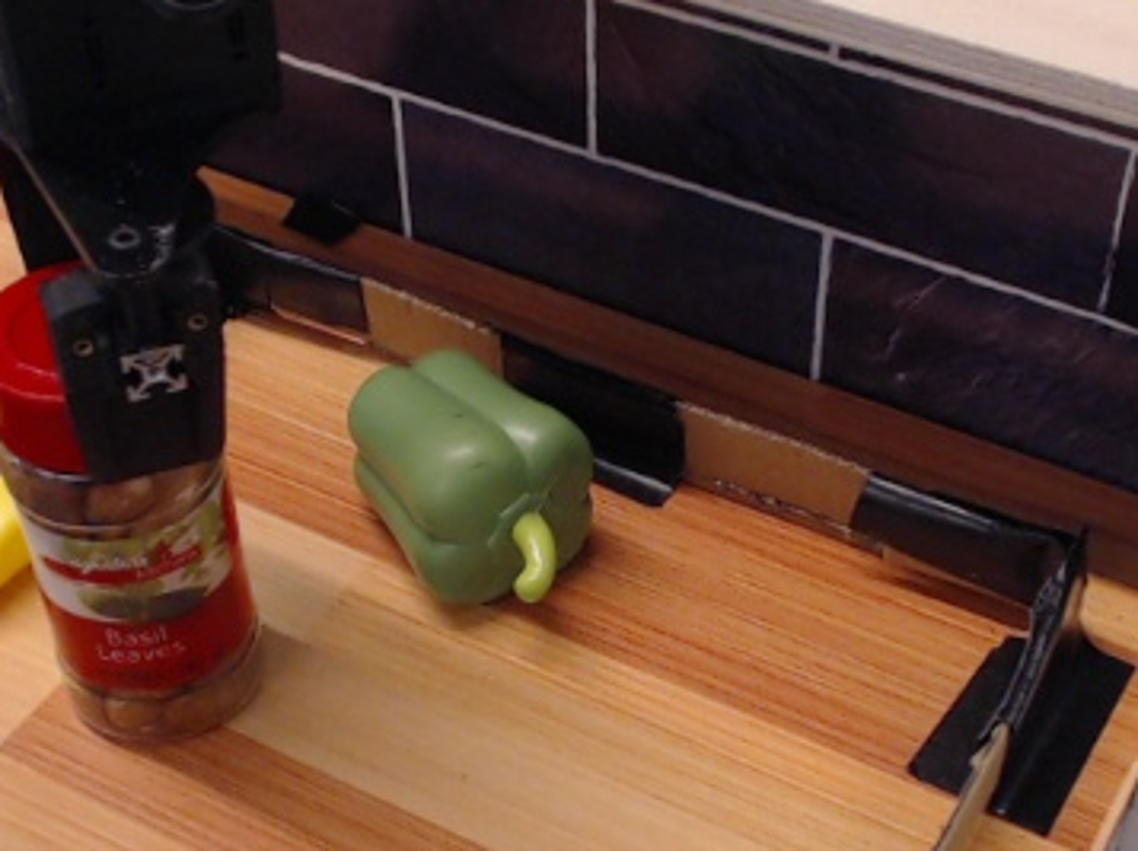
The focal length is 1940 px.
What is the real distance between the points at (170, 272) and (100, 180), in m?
0.019
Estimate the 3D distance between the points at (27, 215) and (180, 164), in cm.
7.4
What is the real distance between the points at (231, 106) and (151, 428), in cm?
6.3
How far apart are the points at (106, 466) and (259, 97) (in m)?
0.074
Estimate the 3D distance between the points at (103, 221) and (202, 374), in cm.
3.6
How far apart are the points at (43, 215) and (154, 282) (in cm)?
9.1
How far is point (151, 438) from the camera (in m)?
0.368
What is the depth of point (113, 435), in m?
0.364
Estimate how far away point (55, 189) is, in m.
0.329
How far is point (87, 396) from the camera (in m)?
0.343
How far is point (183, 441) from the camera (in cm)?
37.2
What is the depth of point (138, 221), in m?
0.325
